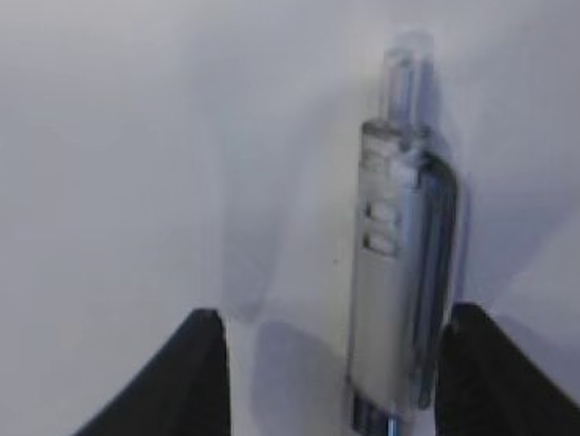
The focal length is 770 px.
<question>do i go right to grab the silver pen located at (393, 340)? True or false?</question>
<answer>True.</answer>
